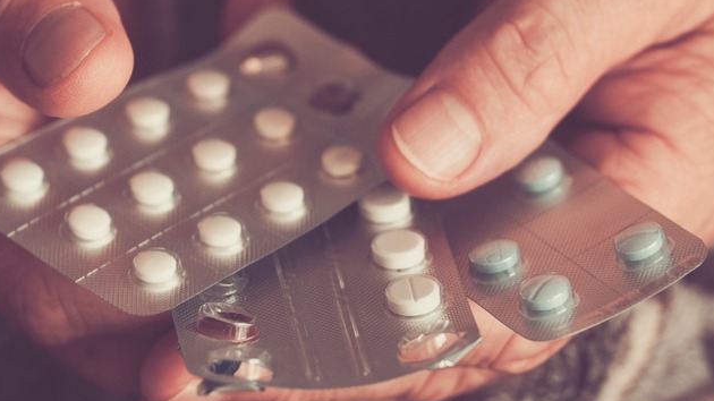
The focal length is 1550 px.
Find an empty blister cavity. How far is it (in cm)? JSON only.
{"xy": [227, 322], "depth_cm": 29.0}
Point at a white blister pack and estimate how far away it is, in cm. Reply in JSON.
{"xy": [192, 167], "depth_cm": 33.3}
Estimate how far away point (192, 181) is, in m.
0.328
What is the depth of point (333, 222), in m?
0.320
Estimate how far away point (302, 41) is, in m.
0.377
